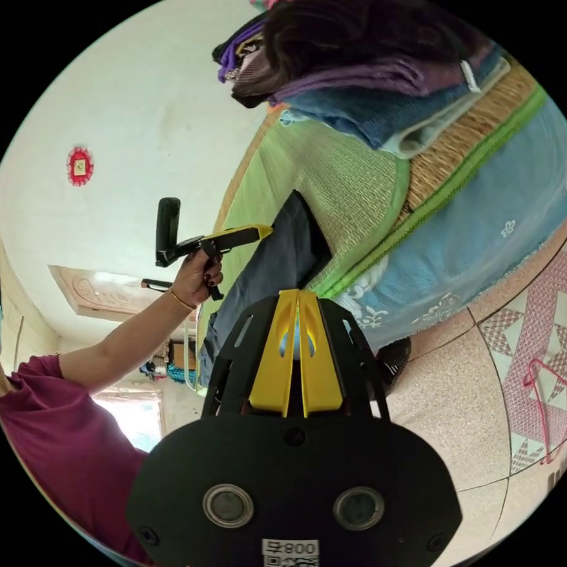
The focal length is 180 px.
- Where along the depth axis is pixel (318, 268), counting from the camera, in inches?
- 14.0 in
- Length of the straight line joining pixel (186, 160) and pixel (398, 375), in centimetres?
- 223.9 cm
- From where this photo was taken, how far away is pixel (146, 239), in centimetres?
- 177.7 cm
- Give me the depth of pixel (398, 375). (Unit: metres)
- 0.810 m
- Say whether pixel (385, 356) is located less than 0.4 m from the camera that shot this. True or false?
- False
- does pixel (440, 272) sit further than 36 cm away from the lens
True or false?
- False
